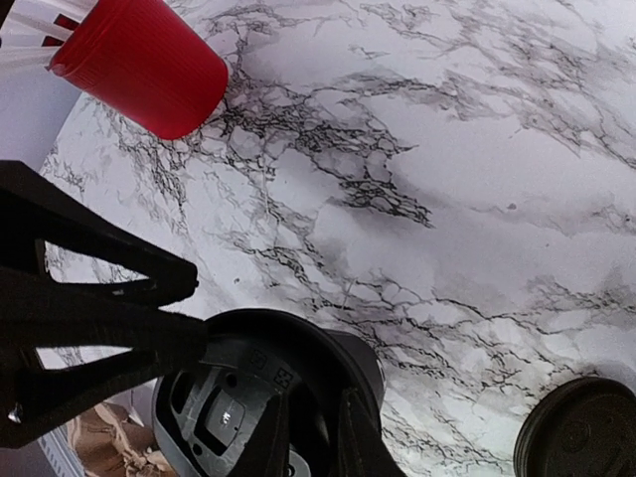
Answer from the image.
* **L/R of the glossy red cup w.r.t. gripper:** left
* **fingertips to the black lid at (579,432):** right: 14.8 centimetres, then down: 6.5 centimetres, then forward: 0.4 centimetres
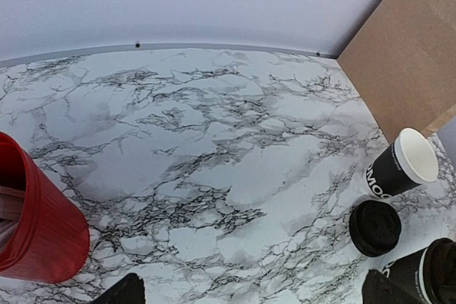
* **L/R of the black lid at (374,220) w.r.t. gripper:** right
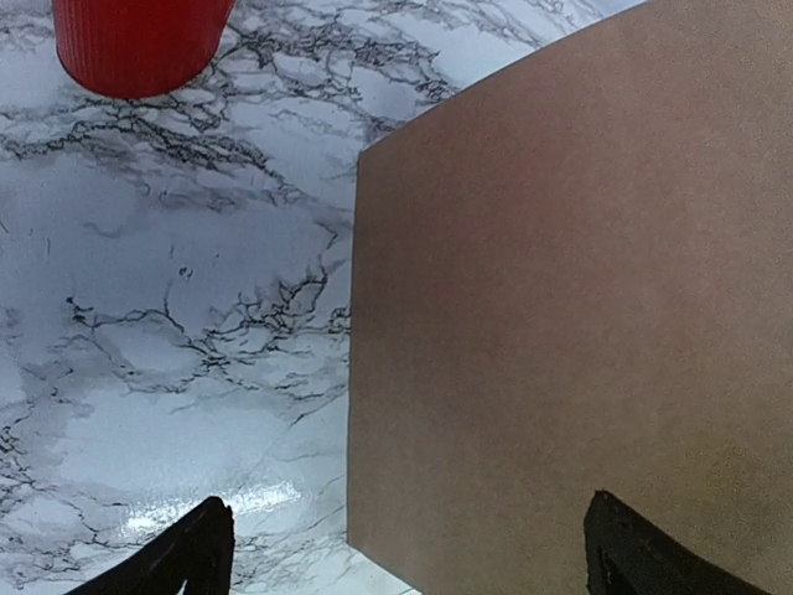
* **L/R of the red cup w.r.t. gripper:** left
